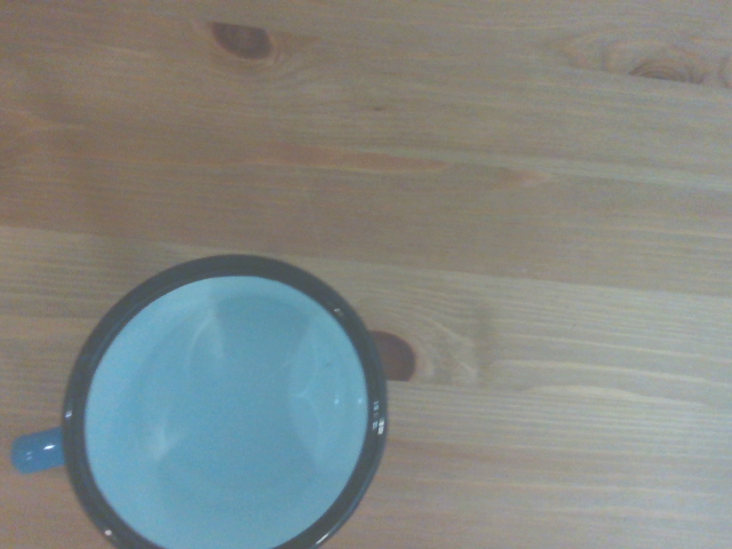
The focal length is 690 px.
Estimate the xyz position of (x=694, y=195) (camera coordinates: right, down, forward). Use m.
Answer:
(0.145, -0.038, 0.305)

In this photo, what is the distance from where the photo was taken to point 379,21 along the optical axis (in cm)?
29.9

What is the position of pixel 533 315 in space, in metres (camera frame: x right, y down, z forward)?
(0.072, 0.014, 0.292)

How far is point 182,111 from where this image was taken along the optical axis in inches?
11.28

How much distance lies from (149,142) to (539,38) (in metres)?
0.173

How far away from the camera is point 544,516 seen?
0.282 metres

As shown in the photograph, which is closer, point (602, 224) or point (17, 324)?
point (17, 324)

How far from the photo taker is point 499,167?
298mm

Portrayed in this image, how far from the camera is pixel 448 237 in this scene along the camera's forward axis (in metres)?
0.292

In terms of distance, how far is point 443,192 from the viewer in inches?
11.59

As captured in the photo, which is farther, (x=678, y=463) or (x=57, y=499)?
(x=678, y=463)

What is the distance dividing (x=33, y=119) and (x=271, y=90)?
96 mm

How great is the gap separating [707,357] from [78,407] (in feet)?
0.814

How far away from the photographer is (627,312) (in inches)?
11.65

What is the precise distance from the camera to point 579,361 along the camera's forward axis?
0.291 metres

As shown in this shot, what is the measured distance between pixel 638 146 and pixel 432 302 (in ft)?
0.378

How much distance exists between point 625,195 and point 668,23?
0.082m

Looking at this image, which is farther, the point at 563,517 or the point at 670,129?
the point at 670,129

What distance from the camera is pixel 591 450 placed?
28.7cm

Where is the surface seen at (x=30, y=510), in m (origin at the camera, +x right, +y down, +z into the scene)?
(-0.125, 0.086, 0.263)

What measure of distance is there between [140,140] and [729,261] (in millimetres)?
255
